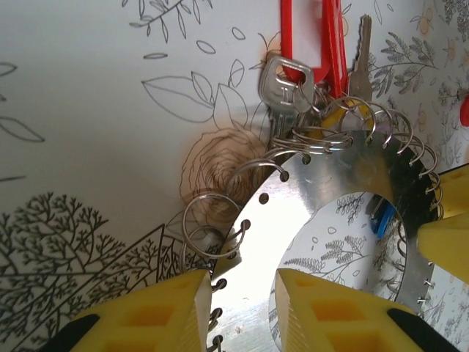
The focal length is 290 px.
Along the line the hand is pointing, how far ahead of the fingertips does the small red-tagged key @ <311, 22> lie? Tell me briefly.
Still 7.6 centimeters.
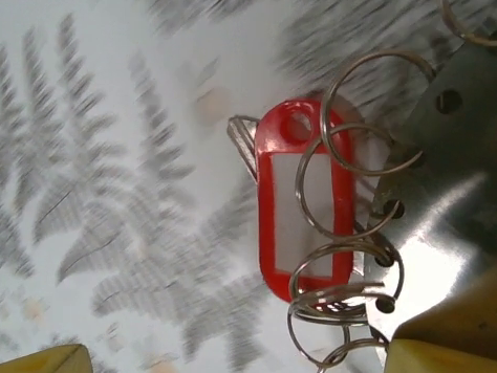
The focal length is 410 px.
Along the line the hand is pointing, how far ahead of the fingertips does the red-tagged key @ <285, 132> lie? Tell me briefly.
Still 1.9 centimeters.
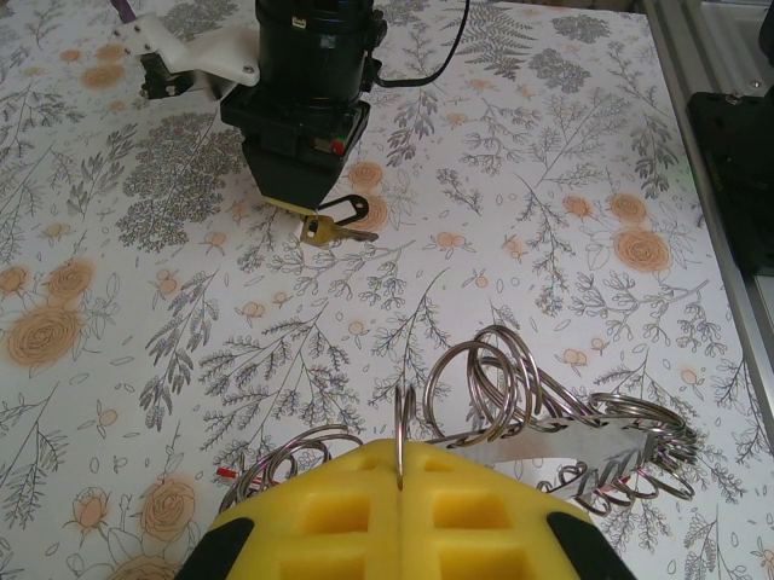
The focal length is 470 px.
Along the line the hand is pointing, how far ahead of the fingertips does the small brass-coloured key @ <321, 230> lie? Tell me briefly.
Still 25.4 centimeters.
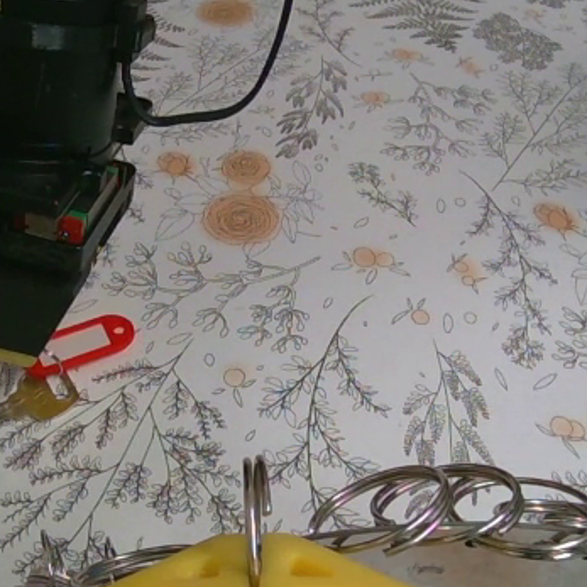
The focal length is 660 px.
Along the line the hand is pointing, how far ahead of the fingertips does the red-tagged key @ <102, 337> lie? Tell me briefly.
Still 18.5 centimeters.
